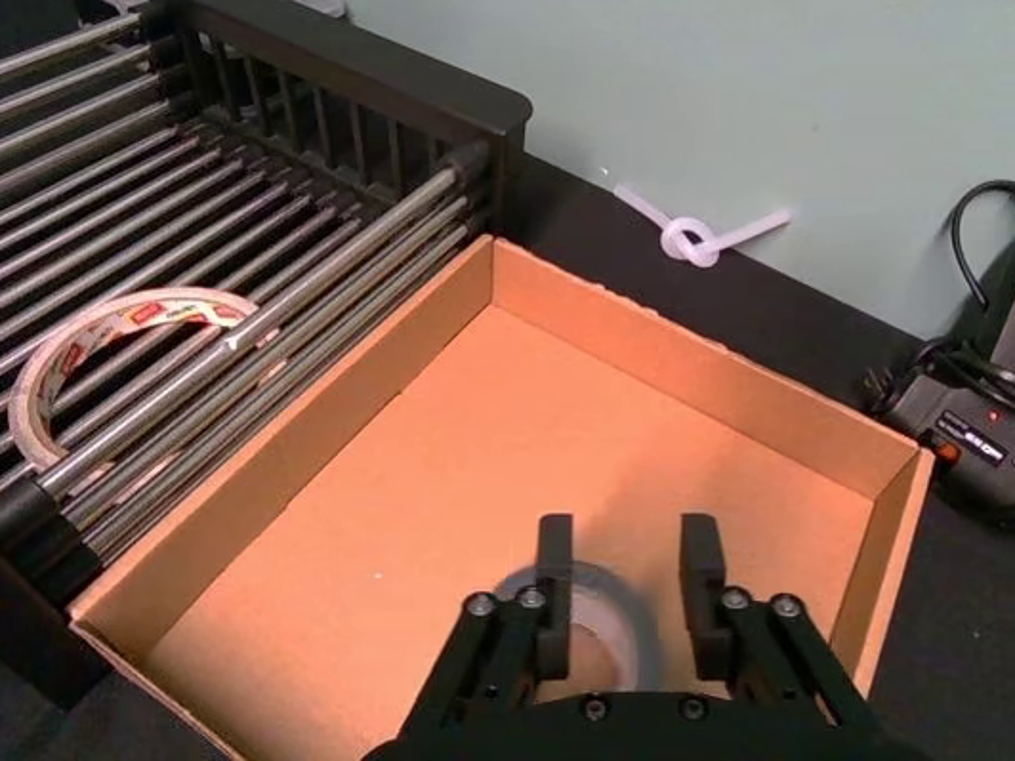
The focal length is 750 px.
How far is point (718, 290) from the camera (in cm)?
38.0
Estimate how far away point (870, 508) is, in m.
0.30
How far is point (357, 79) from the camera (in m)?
0.33
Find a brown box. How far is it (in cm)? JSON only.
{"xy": [285, 609], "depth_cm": 24.7}
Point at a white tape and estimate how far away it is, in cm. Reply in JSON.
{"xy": [103, 323], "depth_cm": 29.6}
